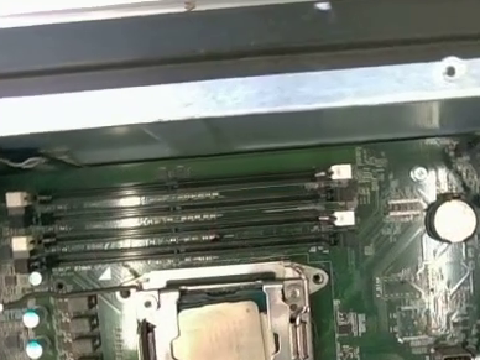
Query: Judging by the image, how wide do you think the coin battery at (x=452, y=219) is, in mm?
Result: The breadth of the coin battery at (x=452, y=219) is about 24mm.
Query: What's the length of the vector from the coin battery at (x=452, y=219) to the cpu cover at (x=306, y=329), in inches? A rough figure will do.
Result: The 3D distance between the coin battery at (x=452, y=219) and the cpu cover at (x=306, y=329) comes to 3in.
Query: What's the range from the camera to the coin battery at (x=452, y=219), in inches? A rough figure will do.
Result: Looking through the camera, the coin battery at (x=452, y=219) is about 9in away.
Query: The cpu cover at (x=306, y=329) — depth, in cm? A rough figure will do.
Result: The estimated depth of the cpu cover at (x=306, y=329) from the camera is 23cm.
